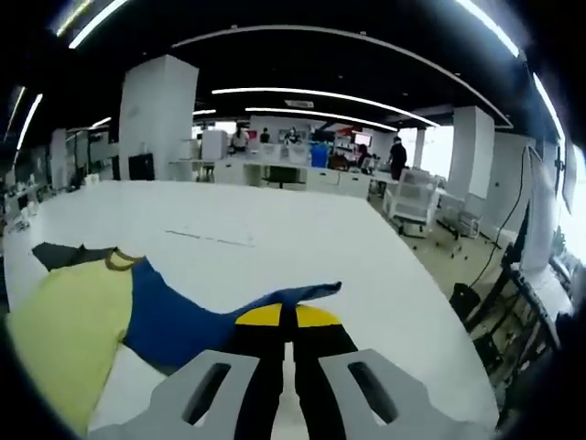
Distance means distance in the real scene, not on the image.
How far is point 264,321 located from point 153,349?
0.23 m

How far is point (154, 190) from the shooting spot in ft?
2.86

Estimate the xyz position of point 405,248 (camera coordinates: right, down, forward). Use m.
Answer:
(0.357, 0.086, 0.517)

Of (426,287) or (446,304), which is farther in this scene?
(426,287)

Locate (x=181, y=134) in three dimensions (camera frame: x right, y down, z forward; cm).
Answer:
(-181.6, -146.2, 267.5)

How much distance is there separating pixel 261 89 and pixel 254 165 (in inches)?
112.34

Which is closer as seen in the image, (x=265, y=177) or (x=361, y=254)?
(x=361, y=254)

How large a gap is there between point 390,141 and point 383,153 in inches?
19.96

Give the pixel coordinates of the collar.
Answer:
(119, 261)

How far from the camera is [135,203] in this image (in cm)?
67.2

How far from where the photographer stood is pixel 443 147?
3371 mm

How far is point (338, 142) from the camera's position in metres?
5.29

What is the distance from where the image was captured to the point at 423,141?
4268mm

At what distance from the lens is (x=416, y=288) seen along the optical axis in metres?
0.35

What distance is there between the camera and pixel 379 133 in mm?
5243

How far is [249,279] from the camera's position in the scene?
1.176ft

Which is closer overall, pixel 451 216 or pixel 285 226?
pixel 285 226

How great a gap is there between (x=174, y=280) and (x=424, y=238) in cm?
296.1
